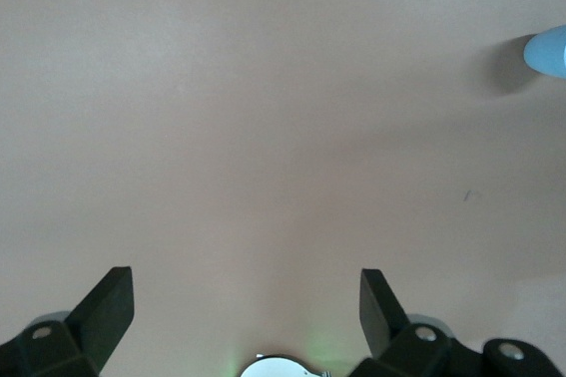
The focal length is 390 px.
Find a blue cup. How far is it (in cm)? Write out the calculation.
Location: (557, 52)
Endpoints: (555, 28), (555, 76)
Size in the image = 76 - 28 = 48 px
Physical size: about 6.3 cm
Depth = focal length * physical size / size in the image = 390 * 6.3 / 48 = 51.2 cm
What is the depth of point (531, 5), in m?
0.562
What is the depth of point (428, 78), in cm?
59.0
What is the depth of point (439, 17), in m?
0.569
